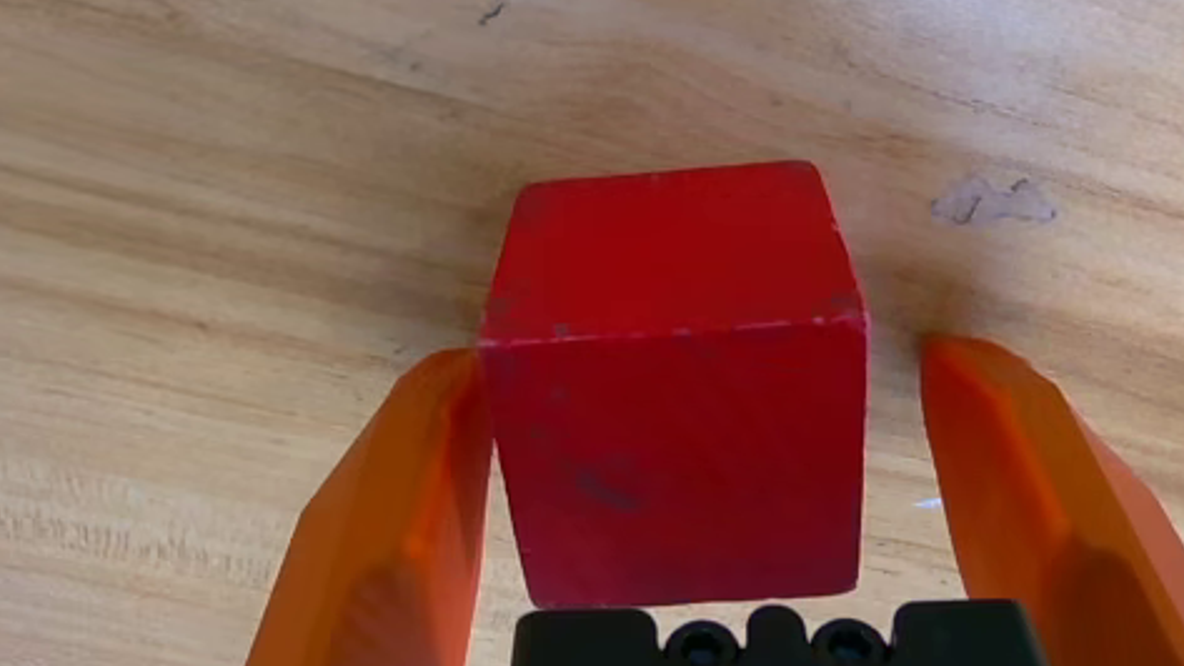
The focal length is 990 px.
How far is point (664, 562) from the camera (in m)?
0.113
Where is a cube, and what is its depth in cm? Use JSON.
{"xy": [677, 381], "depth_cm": 10.0}
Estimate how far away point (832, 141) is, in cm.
13.0
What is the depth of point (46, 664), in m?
0.190
